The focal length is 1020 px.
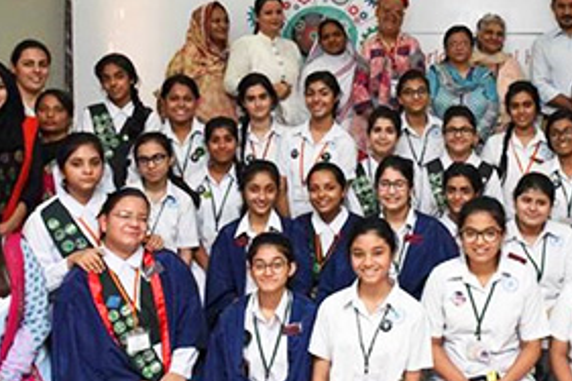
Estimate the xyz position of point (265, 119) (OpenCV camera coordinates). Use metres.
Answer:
(-0.09, -0.34, 4.95)

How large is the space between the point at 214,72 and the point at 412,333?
2.63 metres

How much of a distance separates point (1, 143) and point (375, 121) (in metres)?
1.63

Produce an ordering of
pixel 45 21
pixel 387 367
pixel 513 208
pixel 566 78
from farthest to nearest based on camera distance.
pixel 45 21, pixel 566 78, pixel 513 208, pixel 387 367

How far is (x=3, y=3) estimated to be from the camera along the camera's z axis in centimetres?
734

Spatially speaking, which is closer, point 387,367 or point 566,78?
point 387,367

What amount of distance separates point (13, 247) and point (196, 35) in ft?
7.46

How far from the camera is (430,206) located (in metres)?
4.84

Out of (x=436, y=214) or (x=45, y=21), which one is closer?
(x=436, y=214)

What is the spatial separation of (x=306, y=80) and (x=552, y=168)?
50.1 inches

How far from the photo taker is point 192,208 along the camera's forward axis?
460 centimetres

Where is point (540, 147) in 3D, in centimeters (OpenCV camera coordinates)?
(120, -20, 475)

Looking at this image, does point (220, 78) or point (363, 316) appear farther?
point (220, 78)

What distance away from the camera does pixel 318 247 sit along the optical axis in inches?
168

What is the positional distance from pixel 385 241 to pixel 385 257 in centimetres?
6

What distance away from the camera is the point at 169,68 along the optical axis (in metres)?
5.97

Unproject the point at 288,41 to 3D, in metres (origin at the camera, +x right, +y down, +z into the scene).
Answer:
(0.01, -0.84, 5.81)

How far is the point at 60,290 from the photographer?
13.3 feet

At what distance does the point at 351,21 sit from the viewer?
6027 mm

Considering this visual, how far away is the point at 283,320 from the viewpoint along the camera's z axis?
3860mm

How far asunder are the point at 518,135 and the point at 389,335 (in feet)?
5.16

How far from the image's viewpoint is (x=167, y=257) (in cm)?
410

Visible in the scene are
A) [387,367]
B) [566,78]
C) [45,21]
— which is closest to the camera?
[387,367]
